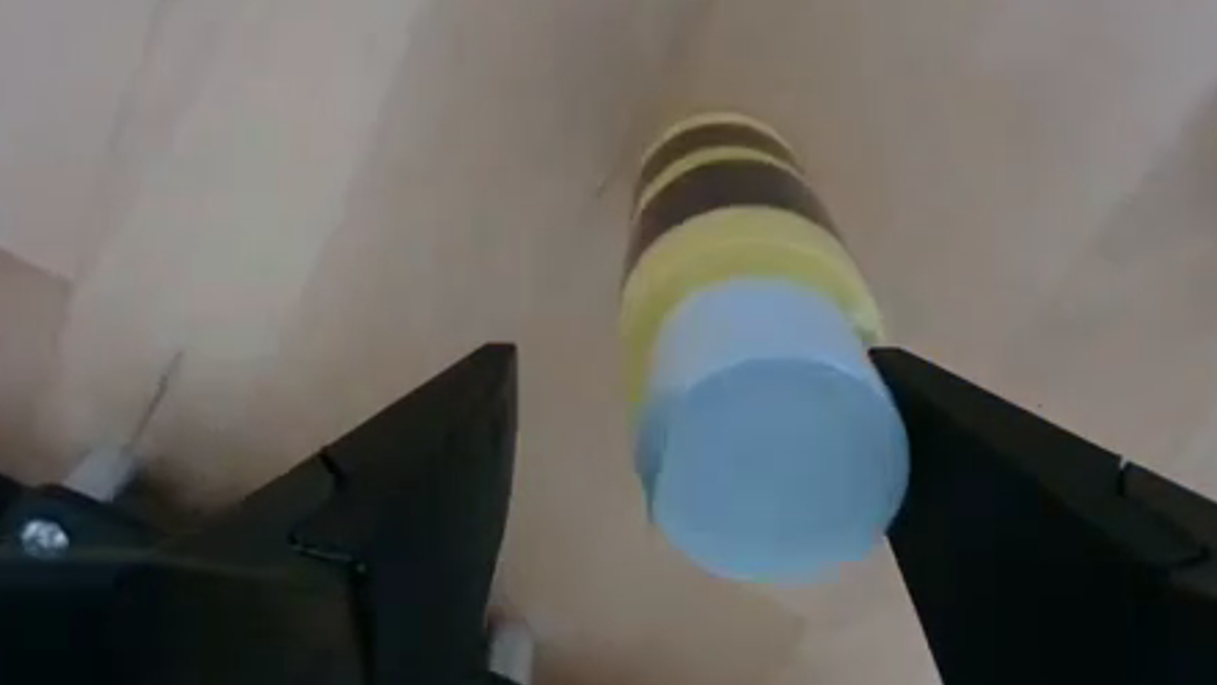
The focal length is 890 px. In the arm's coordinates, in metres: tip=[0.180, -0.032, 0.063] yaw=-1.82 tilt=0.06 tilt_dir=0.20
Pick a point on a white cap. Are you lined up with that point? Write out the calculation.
White cap: at (772, 444)
Where the gripper would land: (688, 383)
Gap right in the picture ~ 0.007 m
Gap up in the picture ~ 0.004 m
Picture right, in the arm's axes = (cos(yaw), sin(yaw)) = (cos(-1.82), sin(-1.82)) = (-0.247, -0.969)
Picture up, in the arm's axes = (-sin(yaw), cos(yaw)) = (0.969, -0.247)
Move = gap right * picture right + gap up * picture up = 0.007 * (-0.247, -0.969) + 0.004 * (0.969, -0.247) = (0.002, -0.008) m
Target = tip + move = (0.180, -0.032) + (0.002, -0.008) = (0.182, -0.040) m
Length of the move = sqrt(0.002**2 + (-0.008)**2) = 0.008 m
Lined up (within 0.02 m)? 0.008 < 0.02, so yes
